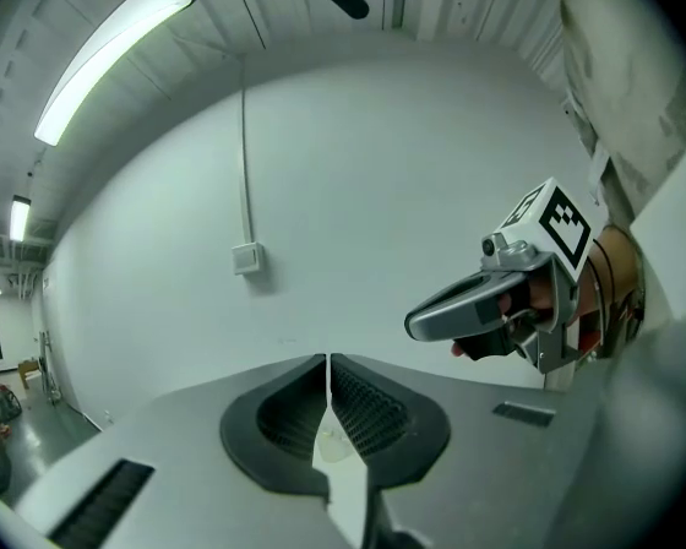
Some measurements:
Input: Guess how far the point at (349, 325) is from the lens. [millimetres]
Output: roughly 532 mm
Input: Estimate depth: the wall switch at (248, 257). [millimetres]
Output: roughly 504 mm
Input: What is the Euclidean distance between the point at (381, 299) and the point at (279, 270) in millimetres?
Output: roughly 316 mm
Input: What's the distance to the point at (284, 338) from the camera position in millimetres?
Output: roughly 539 mm
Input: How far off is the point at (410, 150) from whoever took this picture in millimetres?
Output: roughly 536 mm
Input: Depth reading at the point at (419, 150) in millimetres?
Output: roughly 535 mm
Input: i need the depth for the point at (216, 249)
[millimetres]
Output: roughly 555 mm
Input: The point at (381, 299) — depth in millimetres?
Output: roughly 530 mm
